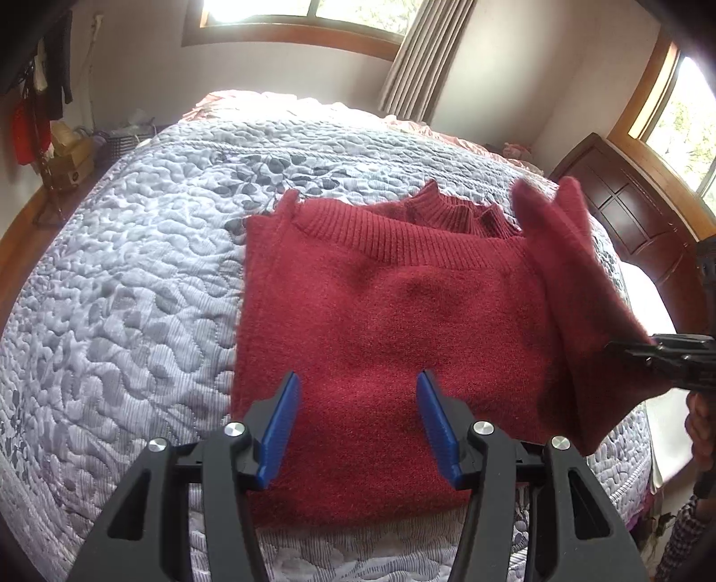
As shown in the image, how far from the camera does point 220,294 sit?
192 millimetres

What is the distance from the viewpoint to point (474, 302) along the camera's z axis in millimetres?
226

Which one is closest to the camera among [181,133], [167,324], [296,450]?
[296,450]

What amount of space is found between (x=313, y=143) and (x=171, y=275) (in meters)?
0.28

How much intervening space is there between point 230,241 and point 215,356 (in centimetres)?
11.4

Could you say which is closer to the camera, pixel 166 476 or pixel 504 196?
pixel 166 476

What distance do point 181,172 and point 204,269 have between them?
18.6 cm

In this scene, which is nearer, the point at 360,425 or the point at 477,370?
the point at 360,425

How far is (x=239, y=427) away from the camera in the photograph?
0.07 meters

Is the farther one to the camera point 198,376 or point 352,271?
point 352,271

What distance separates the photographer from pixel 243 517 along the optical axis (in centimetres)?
4.5

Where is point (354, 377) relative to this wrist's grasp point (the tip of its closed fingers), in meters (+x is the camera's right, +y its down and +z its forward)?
(-0.002, 0.013, 0.045)

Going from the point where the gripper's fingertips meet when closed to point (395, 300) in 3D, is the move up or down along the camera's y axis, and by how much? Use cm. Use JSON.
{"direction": "up", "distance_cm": 3.8}

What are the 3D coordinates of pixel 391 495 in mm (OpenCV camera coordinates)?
(20, 110, 131)

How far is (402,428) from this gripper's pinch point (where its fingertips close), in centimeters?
5.7

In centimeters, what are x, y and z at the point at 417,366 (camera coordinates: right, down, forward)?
(4.3, 4.4, 19.1)

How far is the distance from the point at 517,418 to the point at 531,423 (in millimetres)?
14

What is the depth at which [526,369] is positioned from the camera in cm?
17.8

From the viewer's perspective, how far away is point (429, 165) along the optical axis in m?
0.36

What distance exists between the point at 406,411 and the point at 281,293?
113mm

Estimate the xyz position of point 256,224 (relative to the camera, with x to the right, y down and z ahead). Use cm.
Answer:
(-8.5, -6.7, 21.3)

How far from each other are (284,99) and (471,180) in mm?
1061

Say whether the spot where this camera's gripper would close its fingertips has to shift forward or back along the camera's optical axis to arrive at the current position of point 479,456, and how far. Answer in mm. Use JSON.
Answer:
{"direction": "back", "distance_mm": 64}

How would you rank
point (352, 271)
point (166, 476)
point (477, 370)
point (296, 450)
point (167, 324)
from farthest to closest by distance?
point (352, 271)
point (477, 370)
point (167, 324)
point (296, 450)
point (166, 476)

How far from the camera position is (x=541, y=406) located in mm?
162

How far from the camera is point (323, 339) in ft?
0.59

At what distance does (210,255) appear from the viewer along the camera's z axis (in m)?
0.21
